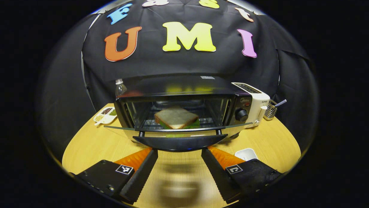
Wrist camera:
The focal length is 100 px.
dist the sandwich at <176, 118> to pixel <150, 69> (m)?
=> The distance is about 0.422m.
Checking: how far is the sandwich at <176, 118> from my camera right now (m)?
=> 0.272m or so.
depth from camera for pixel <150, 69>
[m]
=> Its depth is about 0.525m.
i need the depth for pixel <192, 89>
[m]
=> Close to 0.208m.
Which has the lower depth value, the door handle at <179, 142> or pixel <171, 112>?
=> Should be the door handle at <179, 142>.
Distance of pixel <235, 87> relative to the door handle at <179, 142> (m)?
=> The distance is about 0.216m.
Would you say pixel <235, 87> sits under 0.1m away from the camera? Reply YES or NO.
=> NO
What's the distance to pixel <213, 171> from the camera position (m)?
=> Roughly 0.083m from the viewpoint.
